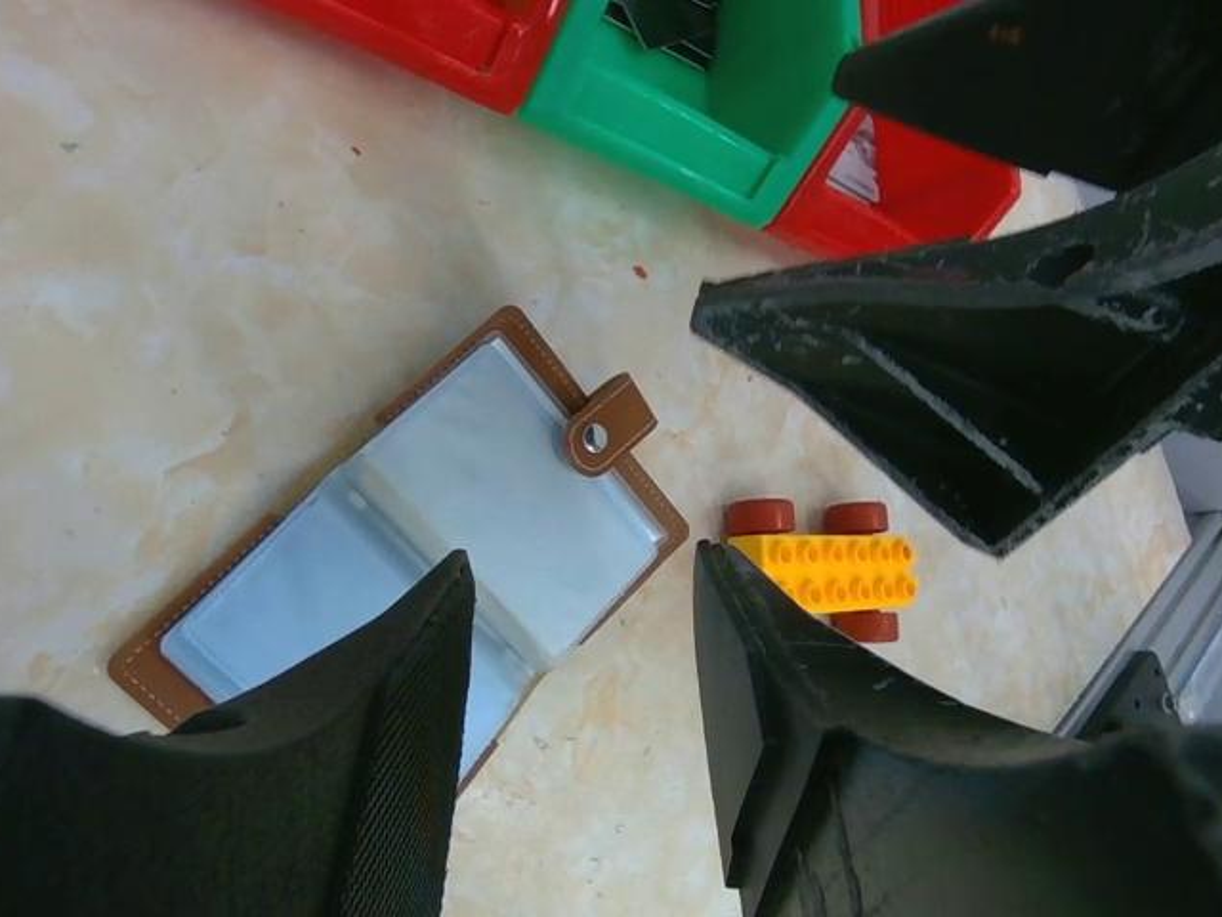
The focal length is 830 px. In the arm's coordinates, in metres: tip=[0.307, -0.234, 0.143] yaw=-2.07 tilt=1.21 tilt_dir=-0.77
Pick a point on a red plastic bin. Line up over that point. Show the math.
Red plastic bin: pixel (949, 190)
Going straight down, the gripper lands at: (355, 607)
Error right in the image: about 0.267 m
Error up in the image: about 0.213 m
Image right, in the arm's axes = (cos(yaw), sin(yaw)) = (cos(-2.07), sin(-2.07)) = (-0.479, -0.878)
Image up, in the arm's axes = (-sin(yaw), cos(yaw)) = (0.878, -0.479)
Move = error right * image right + error up * image up = 0.267 * (-0.479, -0.878) + 0.213 * (0.878, -0.479) = (0.059, -0.336) m
New position = tip + move = (0.307, -0.234) + (0.059, -0.336) = (0.366, -0.570) m
Length of the move = sqrt(0.059^2 + (-0.336)^2) = 0.341 m
Lined up before moving (within 0.02 m)? 0.341 >= 0.02, so no
